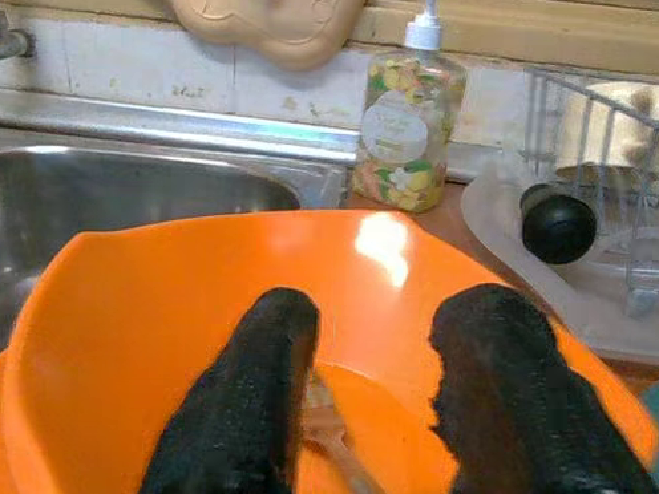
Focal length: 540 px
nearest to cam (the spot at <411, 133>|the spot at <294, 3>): spot at <411, 133>
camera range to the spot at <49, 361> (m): 0.165
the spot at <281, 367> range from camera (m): 0.074
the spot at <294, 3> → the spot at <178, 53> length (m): 0.140
